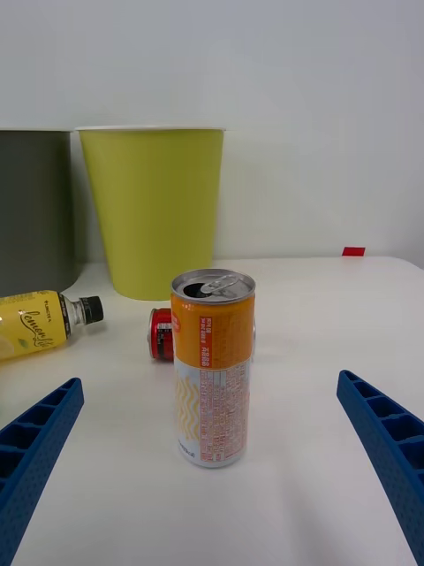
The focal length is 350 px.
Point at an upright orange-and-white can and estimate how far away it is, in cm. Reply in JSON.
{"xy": [214, 367], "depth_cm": 20.7}
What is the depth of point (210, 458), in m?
0.238
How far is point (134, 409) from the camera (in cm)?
30.0
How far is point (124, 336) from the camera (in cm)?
41.1
